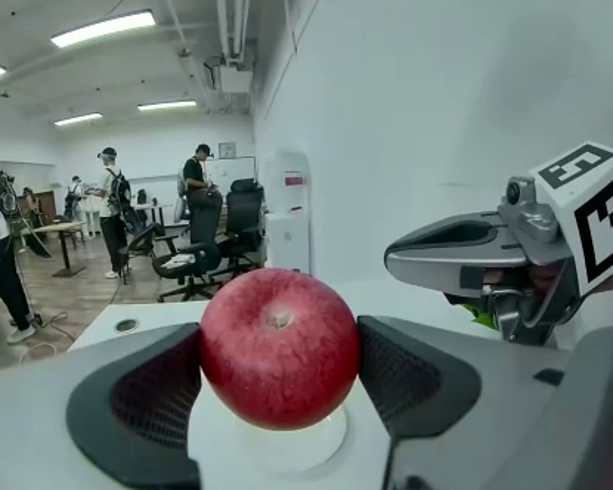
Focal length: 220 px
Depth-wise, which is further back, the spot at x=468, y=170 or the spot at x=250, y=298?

The spot at x=468, y=170 is further.

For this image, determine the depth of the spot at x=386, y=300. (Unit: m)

Depth: 0.601m.

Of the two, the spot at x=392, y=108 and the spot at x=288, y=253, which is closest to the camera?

The spot at x=392, y=108 is closest.

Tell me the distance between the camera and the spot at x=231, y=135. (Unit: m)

Roughly 4.793m.

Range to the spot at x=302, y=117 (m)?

The camera is 1.494m from the spot at x=302, y=117.

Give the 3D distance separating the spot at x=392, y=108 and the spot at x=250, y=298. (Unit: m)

Looks like 0.774m.

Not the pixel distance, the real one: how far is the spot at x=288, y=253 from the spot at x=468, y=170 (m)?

Around 1.252m.

